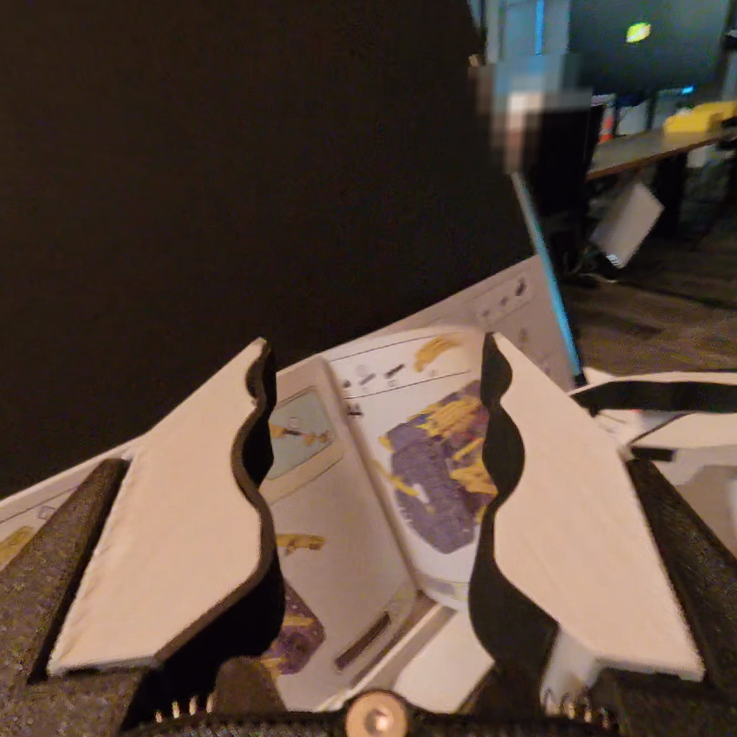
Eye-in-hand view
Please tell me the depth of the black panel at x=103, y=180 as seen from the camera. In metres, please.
0.190
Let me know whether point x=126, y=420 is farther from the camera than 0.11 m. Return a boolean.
true
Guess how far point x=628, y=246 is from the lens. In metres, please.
2.966
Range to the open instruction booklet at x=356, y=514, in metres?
0.227
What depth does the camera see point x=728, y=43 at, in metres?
3.224
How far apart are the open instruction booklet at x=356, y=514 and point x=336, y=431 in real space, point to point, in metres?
0.038
